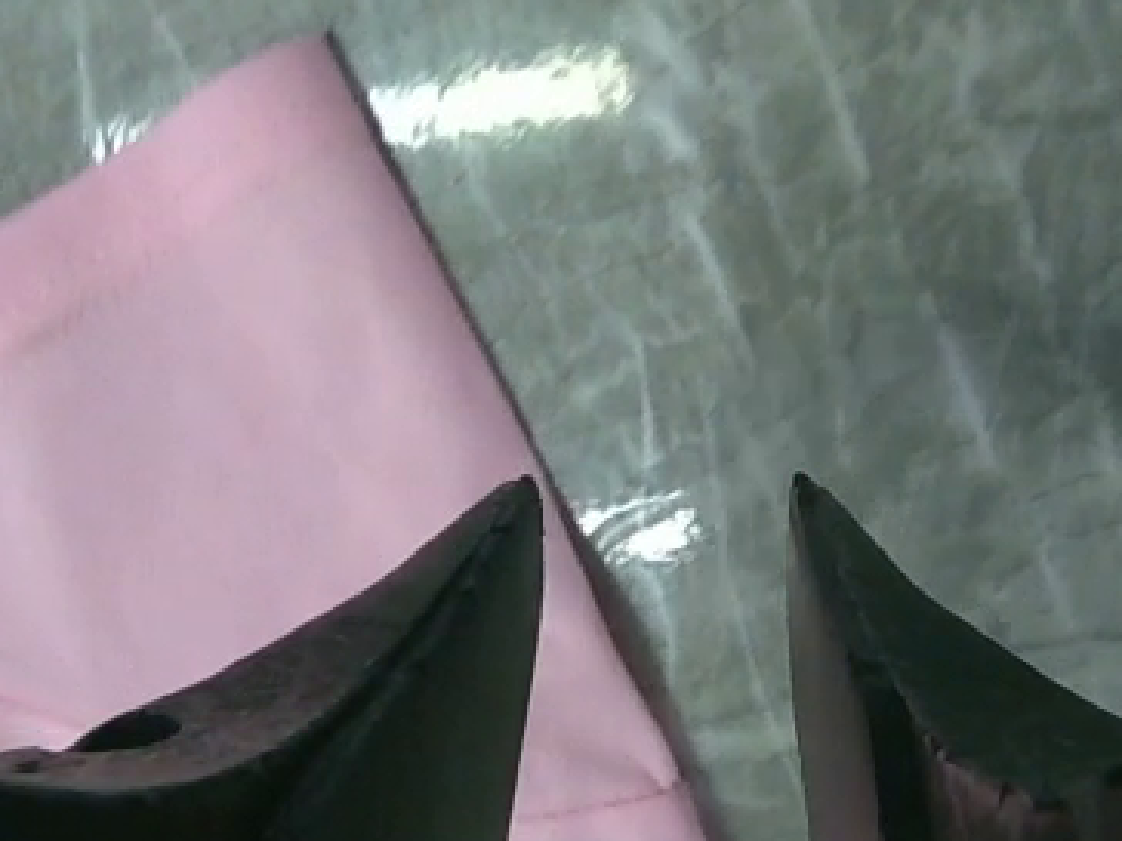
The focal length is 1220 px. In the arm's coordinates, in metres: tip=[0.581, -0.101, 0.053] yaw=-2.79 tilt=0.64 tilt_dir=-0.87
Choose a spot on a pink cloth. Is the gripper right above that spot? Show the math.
Pink cloth: pixel (161, 417)
Going straight down, the gripper lands at: (724, 421)
Gap right in the picture ≈ -0.099 m
Gap up in the picture ≈ -0.007 m
Picture right, in the arm's axes = (cos(yaw), sin(yaw)) = (cos(-2.79), sin(-2.79)) = (-0.939, -0.344)
Picture up, in the arm's axes = (-sin(yaw), cos(yaw)) = (0.344, -0.939)
Move = gap right · picture right + gap up · picture up = -0.099 · (-0.939, -0.344) + (-0.007) · (0.344, -0.939) = (0.091, 0.041) m
Goal = tip + move = (0.581, -0.101) + (0.091, 0.041) = (0.672, -0.060) m
Distance to move = √(0.091² + 0.041²) = 0.100 m
Lined up (within 0.02 m)? 0.100 ≥ 0.02, so no
